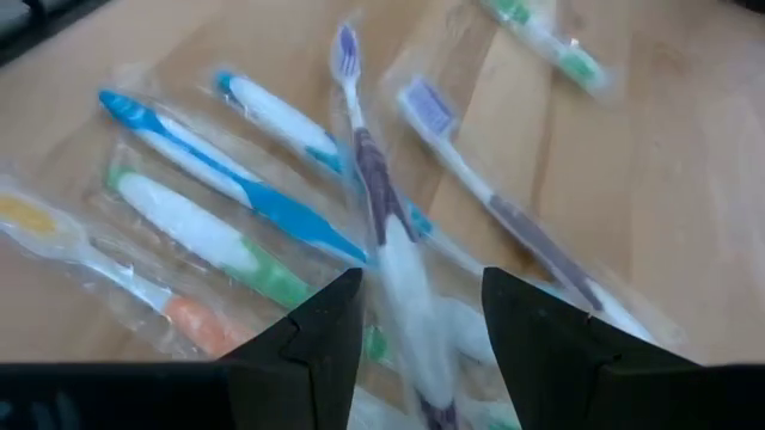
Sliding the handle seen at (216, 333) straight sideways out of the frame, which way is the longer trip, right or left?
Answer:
right
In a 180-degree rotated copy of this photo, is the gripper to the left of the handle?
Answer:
yes
